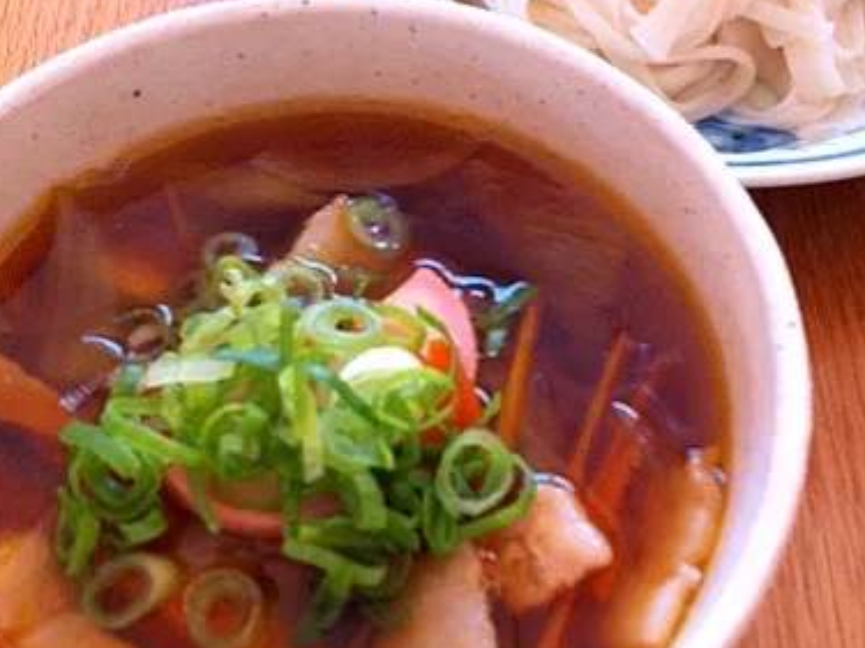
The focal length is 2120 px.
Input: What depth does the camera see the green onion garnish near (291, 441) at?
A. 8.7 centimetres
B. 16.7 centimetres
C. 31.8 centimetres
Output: C
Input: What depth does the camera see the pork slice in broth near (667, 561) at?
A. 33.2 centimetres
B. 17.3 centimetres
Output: A
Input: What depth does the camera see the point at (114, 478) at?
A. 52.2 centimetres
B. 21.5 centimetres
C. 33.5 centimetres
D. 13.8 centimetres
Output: C
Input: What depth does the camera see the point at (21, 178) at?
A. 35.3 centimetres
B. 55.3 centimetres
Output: A
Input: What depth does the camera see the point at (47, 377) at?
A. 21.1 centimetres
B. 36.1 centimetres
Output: B
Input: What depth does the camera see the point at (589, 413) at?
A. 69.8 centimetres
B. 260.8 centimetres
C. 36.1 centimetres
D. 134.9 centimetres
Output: C
